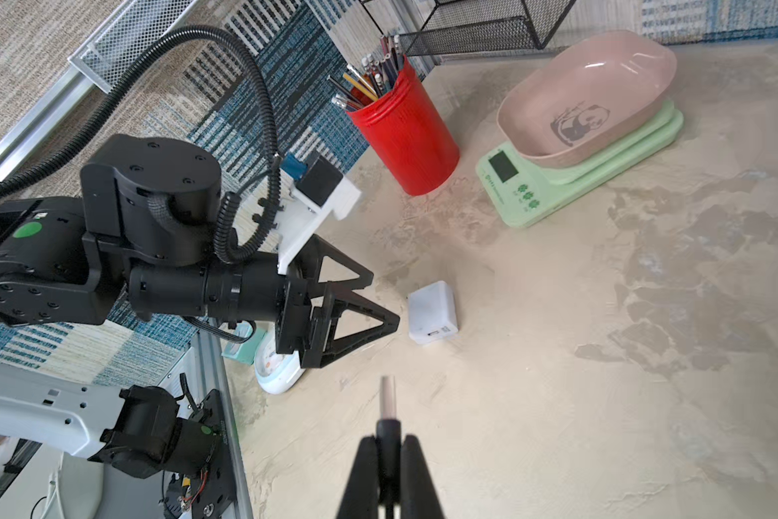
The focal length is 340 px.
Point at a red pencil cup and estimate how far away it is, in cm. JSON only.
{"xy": [400, 123], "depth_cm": 44.4}
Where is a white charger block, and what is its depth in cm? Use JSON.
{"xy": [433, 323], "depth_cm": 36.0}
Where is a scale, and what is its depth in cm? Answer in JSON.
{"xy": [530, 190], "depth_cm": 38.0}
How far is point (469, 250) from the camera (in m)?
0.416
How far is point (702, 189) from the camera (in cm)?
29.5
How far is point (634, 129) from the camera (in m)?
0.315
